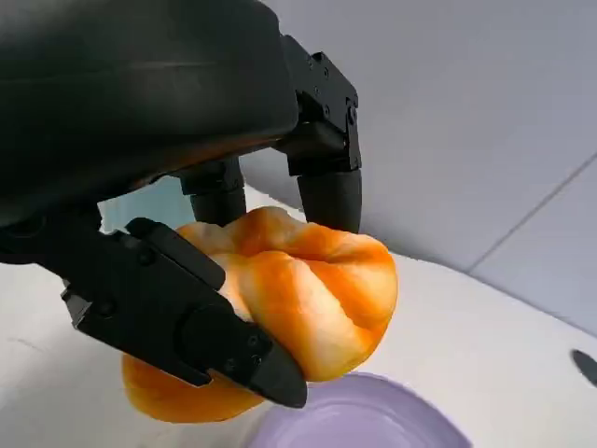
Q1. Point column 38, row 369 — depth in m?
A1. 0.21 metres from the camera.

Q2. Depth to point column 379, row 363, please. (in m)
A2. Close to 0.32 metres.

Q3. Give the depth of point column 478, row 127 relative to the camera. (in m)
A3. Close to 0.38 metres.

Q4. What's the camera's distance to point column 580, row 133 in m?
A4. Somewhere near 0.36 metres.

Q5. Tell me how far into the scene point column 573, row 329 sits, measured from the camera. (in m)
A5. Looks like 0.50 metres.

